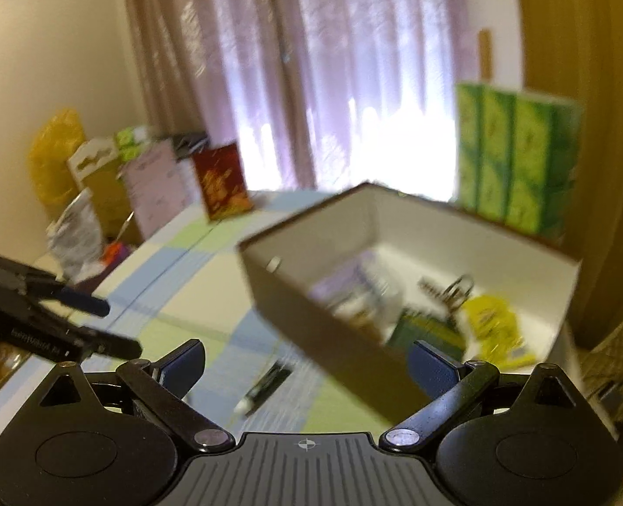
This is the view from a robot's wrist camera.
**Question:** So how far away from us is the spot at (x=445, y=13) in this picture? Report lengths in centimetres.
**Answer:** About 99 cm from the camera.

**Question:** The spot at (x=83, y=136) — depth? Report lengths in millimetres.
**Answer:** About 1286 mm from the camera.

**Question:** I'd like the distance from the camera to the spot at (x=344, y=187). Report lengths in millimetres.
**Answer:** Somewhere near 1654 mm.

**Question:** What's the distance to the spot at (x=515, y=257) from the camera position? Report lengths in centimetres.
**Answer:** It's roughly 35 cm from the lens.

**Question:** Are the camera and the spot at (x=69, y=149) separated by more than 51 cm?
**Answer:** yes

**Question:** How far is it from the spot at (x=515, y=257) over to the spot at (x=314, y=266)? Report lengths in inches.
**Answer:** Straight line: 11 in.

